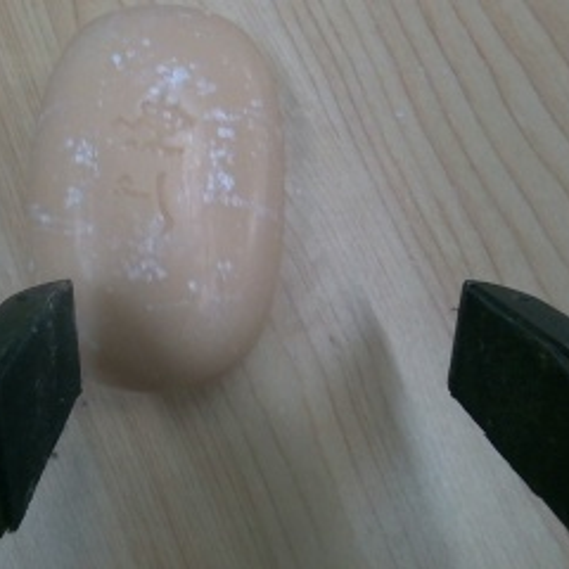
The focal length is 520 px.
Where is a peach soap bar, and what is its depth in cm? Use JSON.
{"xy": [157, 195], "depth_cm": 10.6}
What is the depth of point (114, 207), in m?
0.105
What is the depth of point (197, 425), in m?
0.124
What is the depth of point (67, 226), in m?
0.106
